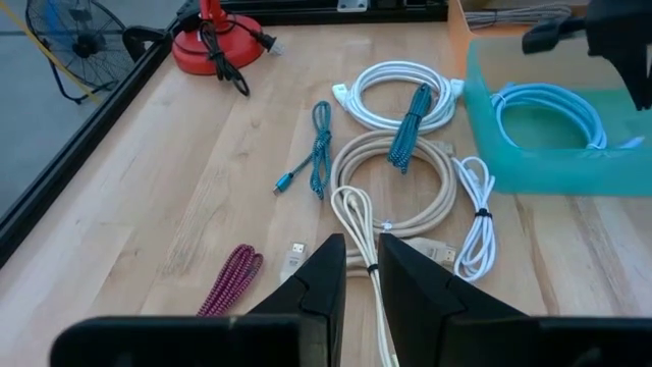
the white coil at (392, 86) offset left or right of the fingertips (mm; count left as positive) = -75
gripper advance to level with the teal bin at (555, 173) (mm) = 181
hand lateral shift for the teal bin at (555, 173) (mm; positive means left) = -191
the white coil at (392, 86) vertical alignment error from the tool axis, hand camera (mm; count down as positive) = -31
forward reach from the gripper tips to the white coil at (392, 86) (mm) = 367
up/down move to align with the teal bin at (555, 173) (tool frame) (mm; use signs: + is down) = 33
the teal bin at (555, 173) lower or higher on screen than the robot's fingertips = higher
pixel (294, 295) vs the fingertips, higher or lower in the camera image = lower
